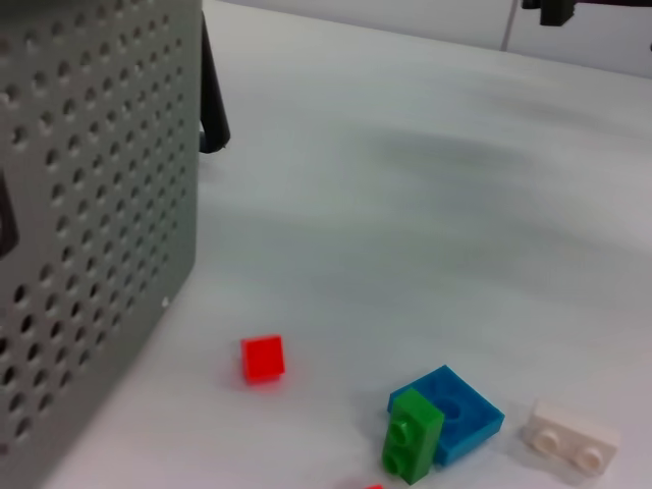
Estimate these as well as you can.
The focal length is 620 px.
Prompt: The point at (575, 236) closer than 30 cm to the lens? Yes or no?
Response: No.

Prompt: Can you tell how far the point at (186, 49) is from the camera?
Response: Roughly 22.9 cm.

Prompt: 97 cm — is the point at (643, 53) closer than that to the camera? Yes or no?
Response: Yes.

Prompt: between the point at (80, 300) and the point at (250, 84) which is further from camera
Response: The point at (250, 84).

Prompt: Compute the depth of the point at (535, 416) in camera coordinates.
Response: Roughly 23.8 cm.

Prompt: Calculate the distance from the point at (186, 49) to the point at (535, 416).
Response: Roughly 19.0 cm.

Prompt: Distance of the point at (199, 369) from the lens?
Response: Roughly 25.9 cm.

